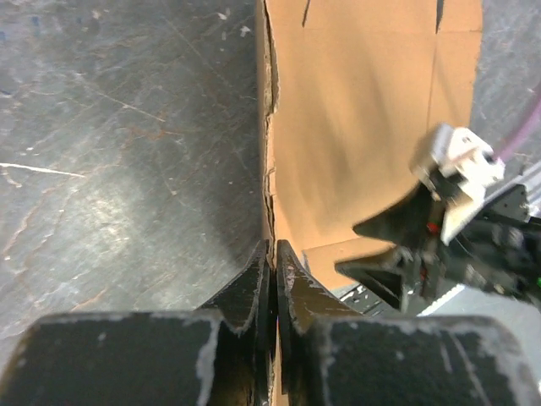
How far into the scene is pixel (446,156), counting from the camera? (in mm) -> That's 211 mm.
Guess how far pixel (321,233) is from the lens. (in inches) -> 16.7 in or so.
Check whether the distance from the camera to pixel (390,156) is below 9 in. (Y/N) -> N
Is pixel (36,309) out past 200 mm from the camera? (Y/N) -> Y
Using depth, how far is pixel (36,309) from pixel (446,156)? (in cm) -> Looks like 38.4 cm.
